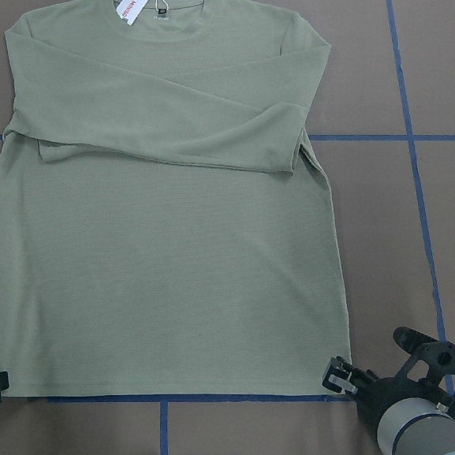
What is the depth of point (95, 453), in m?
0.731
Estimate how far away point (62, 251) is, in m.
0.827
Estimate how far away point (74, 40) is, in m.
0.966
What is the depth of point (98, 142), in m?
0.874
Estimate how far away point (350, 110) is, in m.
0.926
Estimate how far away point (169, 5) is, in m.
0.986
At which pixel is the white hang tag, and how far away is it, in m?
(132, 4), 0.982 m
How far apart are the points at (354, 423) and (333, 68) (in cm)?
56.6
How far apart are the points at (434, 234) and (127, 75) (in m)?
0.555
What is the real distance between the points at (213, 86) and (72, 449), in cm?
59.4
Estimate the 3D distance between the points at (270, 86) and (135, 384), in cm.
52.4
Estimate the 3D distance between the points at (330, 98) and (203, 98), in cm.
21.3
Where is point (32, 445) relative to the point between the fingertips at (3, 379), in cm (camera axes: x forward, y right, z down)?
4.0, 2.6, 10.0
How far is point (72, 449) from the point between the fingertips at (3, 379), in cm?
13.7
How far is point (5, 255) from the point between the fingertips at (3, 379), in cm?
17.5
